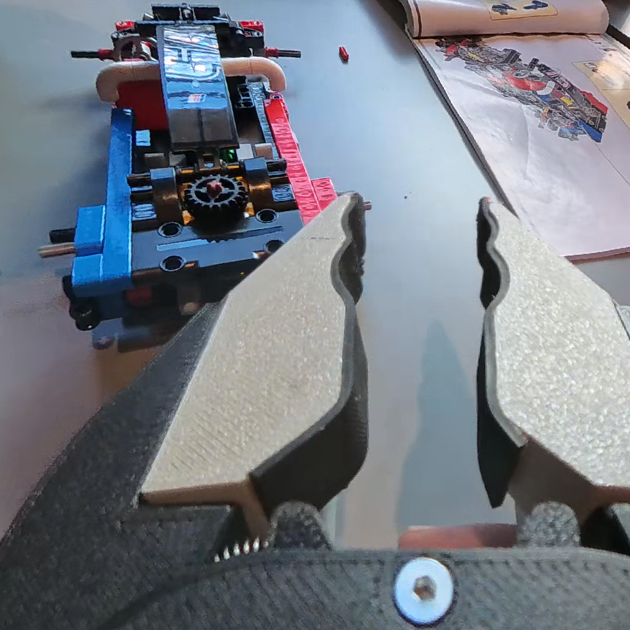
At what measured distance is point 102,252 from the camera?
0.18m

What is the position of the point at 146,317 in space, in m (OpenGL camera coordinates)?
(-0.064, 0.002, -0.222)

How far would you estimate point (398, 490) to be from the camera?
0.575 ft

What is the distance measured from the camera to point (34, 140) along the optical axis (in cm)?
29.1

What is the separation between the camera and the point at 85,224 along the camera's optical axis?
0.610 feet

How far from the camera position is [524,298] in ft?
0.29

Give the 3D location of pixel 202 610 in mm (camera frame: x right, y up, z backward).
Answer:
(-9, -28, -56)

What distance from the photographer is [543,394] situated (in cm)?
7.2

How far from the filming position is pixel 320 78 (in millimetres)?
335

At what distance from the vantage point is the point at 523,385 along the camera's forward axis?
0.242ft

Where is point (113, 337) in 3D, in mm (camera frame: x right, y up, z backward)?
(-73, -6, -216)

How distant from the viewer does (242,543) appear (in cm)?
7.0
